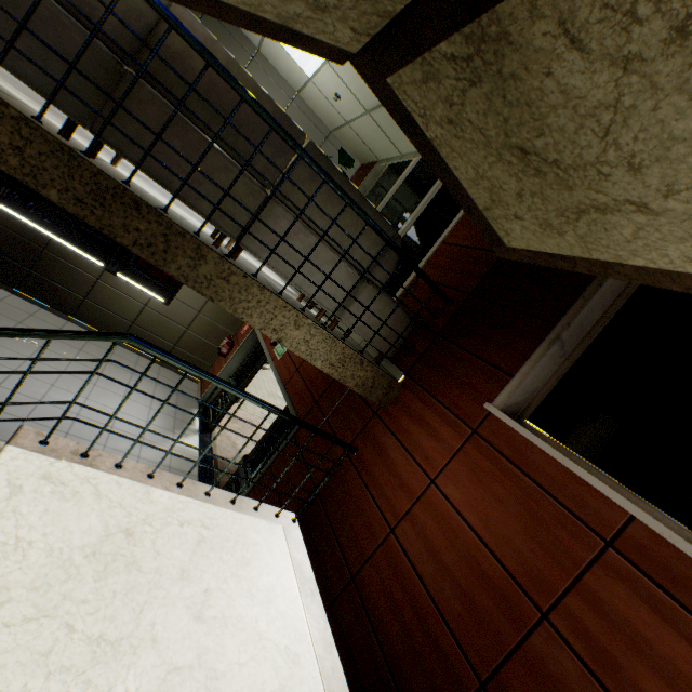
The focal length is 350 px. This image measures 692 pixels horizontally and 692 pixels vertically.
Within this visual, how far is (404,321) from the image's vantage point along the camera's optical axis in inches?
139

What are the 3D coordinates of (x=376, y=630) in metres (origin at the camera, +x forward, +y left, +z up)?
(2.37, -0.21, -1.95)

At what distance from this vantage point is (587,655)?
1.61 m

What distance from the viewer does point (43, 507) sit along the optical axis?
2.01 metres

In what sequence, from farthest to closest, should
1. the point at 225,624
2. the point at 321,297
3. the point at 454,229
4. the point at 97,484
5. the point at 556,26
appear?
1. the point at 454,229
2. the point at 321,297
3. the point at 97,484
4. the point at 225,624
5. the point at 556,26

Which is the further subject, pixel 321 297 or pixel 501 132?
pixel 321 297

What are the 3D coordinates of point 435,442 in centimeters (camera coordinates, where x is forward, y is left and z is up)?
(281, -72, -79)

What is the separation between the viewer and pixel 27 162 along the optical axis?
186 centimetres

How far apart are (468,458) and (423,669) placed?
4.18 ft

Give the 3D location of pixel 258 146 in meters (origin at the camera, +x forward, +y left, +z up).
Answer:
(2.45, 0.62, 1.41)

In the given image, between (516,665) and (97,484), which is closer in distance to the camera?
(516,665)

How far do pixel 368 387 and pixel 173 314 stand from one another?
653cm

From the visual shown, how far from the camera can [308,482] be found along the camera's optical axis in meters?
3.71

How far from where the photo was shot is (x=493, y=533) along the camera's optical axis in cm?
216

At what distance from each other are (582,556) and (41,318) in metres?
8.92

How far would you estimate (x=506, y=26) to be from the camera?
4.70ft

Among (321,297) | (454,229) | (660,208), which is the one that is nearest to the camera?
(660,208)

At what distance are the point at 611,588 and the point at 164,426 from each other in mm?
6690

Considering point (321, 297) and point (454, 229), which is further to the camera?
point (454, 229)

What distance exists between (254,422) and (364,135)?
7.16m

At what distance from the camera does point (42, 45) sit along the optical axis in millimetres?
1962

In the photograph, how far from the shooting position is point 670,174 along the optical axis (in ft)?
4.95

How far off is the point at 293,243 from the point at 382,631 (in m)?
2.91
